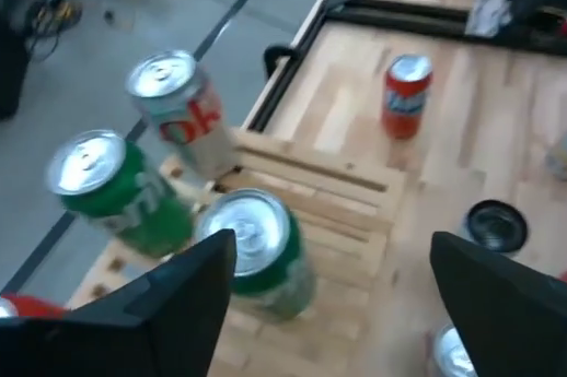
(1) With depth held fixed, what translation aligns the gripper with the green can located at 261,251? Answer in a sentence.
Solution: To point right at the green can located at 261,251, I need to shift 33 mm left and 46 mm down.
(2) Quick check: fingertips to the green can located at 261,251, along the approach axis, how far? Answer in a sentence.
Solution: The along-axis distance from the fingertips to the green can located at 261,251 works out to 73 mm.
